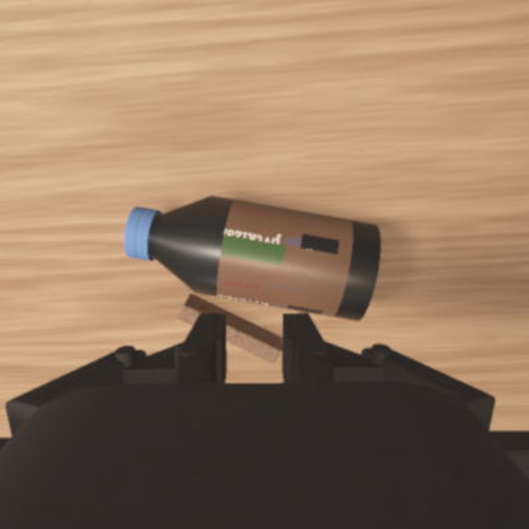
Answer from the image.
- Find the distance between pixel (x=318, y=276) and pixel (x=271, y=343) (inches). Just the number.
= 3.2
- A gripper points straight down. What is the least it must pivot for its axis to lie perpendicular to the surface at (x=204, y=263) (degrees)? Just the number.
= 0
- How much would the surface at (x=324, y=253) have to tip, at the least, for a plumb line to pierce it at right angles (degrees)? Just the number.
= 32
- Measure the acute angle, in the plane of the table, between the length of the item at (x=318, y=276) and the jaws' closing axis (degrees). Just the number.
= 9
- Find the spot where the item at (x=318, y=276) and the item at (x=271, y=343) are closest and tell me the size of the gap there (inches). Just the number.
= 0.8
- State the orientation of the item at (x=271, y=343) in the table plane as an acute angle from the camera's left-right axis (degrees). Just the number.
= 27
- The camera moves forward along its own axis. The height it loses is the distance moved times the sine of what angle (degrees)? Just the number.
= 69
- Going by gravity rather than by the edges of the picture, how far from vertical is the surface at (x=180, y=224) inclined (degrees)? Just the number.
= 39
